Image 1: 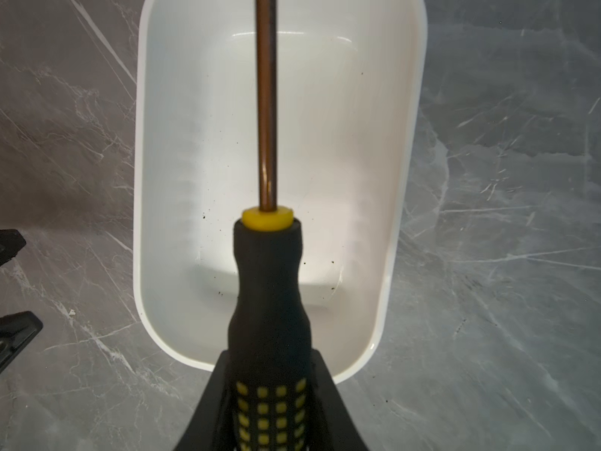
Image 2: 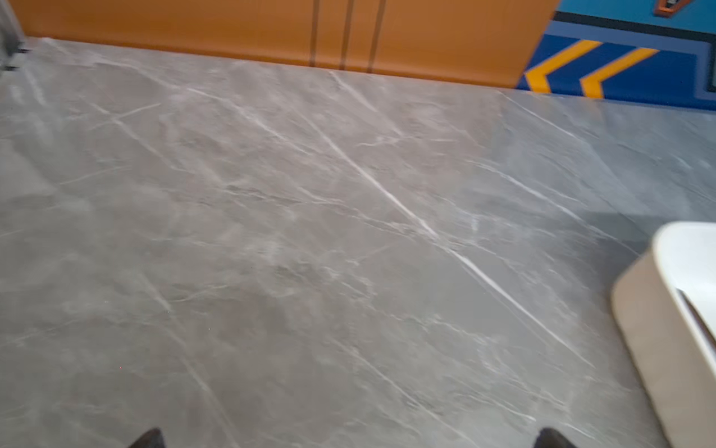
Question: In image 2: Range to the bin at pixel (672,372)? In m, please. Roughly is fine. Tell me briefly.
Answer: 0.25 m or so.

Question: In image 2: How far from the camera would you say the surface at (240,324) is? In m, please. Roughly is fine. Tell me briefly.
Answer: Roughly 0.26 m from the viewpoint.

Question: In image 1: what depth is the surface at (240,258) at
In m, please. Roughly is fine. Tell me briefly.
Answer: It's roughly 0.07 m from the lens.

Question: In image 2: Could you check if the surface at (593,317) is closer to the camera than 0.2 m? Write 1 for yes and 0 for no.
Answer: 0

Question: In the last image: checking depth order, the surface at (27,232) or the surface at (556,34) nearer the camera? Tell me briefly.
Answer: It looks like the surface at (27,232) is nearer.

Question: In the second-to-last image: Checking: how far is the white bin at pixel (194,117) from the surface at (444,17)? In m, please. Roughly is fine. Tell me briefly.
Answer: The distance is about 0.20 m.

